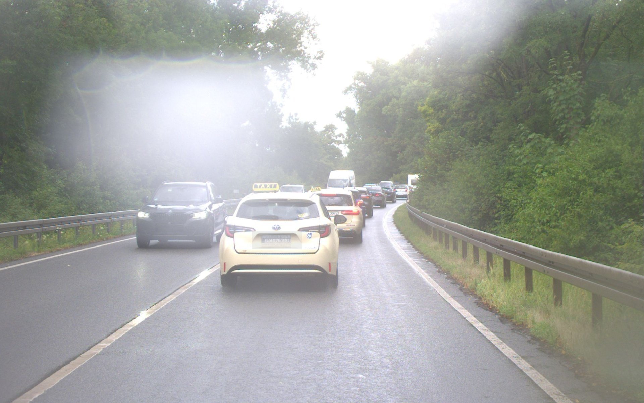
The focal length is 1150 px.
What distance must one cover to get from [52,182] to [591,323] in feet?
90.0

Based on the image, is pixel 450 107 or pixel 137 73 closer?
pixel 137 73

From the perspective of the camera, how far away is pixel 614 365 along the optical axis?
369 inches

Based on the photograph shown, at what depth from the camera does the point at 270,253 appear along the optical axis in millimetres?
16094

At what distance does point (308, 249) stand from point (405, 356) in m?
5.81

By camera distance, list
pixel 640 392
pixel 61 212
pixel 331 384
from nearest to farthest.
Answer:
pixel 640 392 < pixel 331 384 < pixel 61 212

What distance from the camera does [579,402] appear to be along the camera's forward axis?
834cm

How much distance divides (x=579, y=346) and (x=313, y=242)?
6.01 metres

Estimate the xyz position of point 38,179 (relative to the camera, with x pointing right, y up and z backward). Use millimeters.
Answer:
(-9335, 585, -38123)

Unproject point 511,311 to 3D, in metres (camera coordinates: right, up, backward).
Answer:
(2.25, -1.33, -13.49)

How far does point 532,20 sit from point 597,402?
76.0ft

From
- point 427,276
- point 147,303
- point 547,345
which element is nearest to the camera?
point 547,345

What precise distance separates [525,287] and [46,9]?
23.6 metres

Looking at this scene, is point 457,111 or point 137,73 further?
point 457,111

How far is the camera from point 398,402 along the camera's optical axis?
8188mm

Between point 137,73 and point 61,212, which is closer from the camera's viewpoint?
point 61,212

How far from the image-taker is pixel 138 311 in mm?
14187

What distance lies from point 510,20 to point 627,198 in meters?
11.1

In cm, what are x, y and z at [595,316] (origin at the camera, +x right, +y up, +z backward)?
(319, -136, -1330)

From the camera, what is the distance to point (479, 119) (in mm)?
59061

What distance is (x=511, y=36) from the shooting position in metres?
31.5

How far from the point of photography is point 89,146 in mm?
46742

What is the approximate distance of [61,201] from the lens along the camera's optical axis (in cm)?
3417
